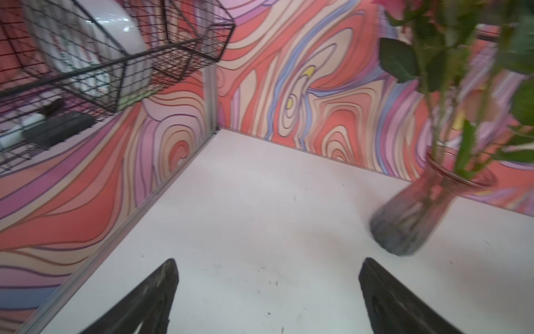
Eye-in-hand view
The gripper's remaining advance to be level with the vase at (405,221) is 219 mm.
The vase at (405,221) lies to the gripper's right.
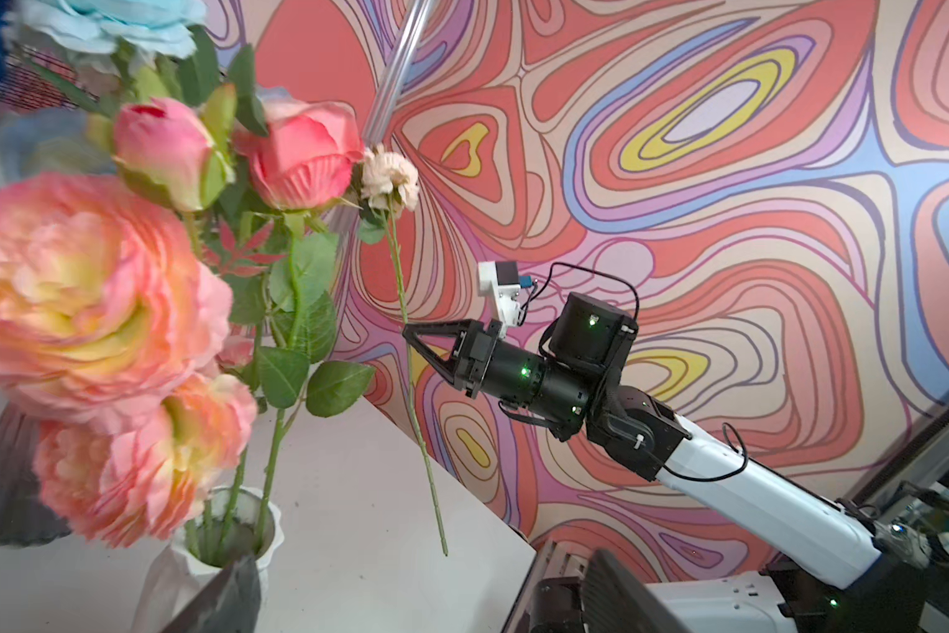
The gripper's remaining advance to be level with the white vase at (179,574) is 110 mm.
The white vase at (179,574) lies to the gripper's left.
